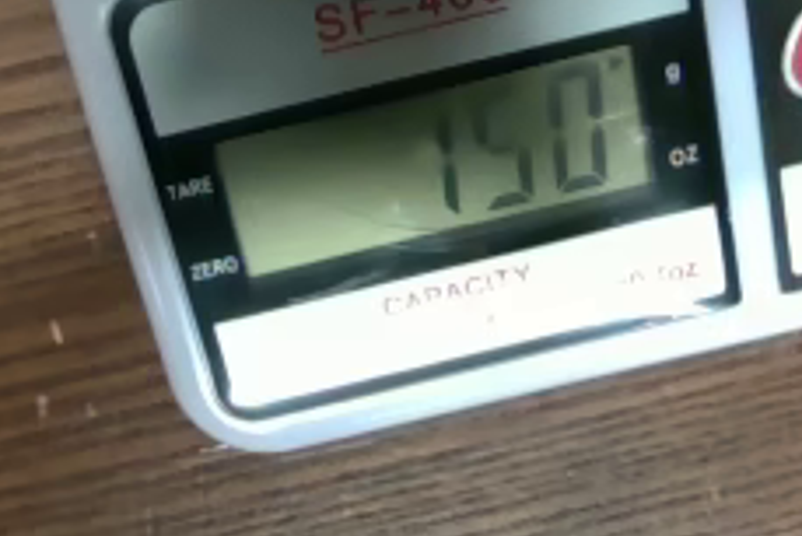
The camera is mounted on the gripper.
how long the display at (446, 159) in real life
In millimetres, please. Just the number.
51
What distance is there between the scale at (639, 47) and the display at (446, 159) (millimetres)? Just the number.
27
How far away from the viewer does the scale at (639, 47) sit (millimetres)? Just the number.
137
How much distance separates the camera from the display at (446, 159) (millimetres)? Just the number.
139
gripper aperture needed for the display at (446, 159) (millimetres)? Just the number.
17
